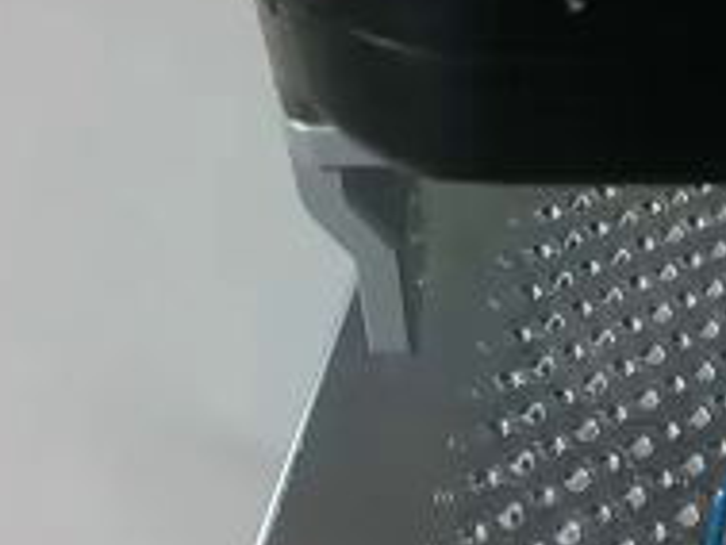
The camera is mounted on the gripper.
distance from the surface at (x=712, y=205) to the surface at (x=689, y=255)? Report lengths in cm. Just the number. 3.1
Which is further into the scene, the surface at (x=236, y=462) or the surface at (x=712, y=205)? surface at (x=712, y=205)
Say the depth of the surface at (x=689, y=255). Report lengths in cm. Just the number. 45.5
Find the distance between the surface at (x=520, y=481) and the camera. Report lengths in cm. Just the number. 38.9
How far away does the surface at (x=363, y=366) sit from the point where this was shot? Report lengths in cm. Just the number. 40.5
Distance of the surface at (x=432, y=431) from the lens? Report lengths in cm. Just the number. 39.5
